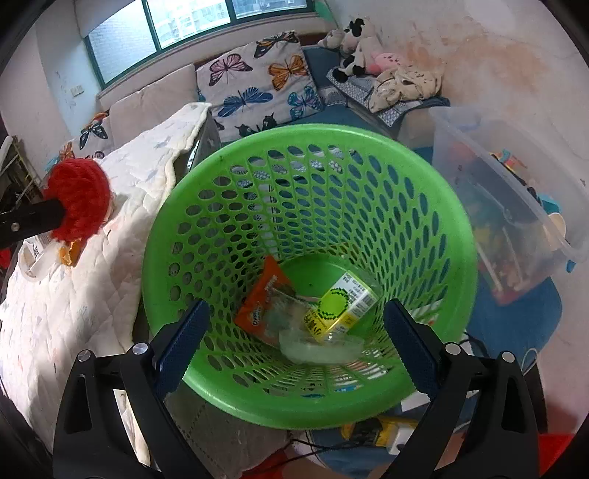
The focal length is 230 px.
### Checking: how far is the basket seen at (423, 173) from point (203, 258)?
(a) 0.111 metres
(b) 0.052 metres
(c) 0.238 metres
(c)

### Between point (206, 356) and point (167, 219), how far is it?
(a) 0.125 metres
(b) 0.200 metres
(a)

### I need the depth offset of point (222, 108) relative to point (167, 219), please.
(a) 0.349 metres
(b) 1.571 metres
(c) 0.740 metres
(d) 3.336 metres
(c)

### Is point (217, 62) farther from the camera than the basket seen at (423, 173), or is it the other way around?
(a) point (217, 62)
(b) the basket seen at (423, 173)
(a)

